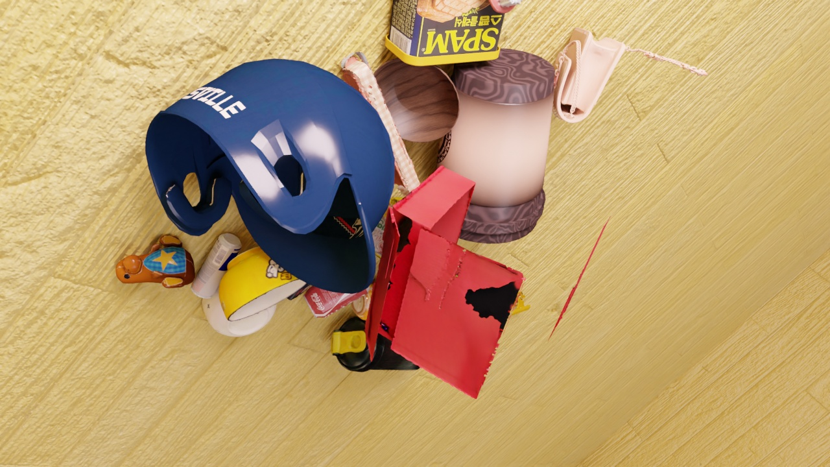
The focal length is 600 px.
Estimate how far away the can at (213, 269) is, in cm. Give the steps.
Edges: (233, 234), (198, 296)
True size ≈ 9.7 cm
Apparent size = sqrt((233 - 198)^2 + (296 - 234)^2) = 71 px
Depth = focal length * true size / apparent size = 600 * 9.7 / 71 = 82.0 cm
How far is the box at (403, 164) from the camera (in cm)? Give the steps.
Edges: (347, 56), (415, 188)
True size ≈ 18.3 cm
Apparent size = sqrt((415 - 347)^2 + (188 - 56)^2) = 148 px
Depth = focal length * true size / apparent size = 600 * 18.3 / 148 = 74.2 cm
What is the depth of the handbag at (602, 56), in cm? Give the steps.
Edges: (563, 120), (703, 69)
True size ≈ 20.2 cm
Apparent size = sqrt((703 - 563)^2 + (120 - 69)^2) = 149 px
Depth = focal length * true size / apparent size = 600 * 20.2 / 149 = 81.3 cm
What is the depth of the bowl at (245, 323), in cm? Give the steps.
Edges: (201, 299), (272, 316)
True size ≈ 10.7 cm
Apparent size = sqrt((272 - 201)^2 + (316 - 299)^2) = 73 px
Depth = focal length * true size / apparent size = 600 * 10.7 / 73 = 87.9 cm
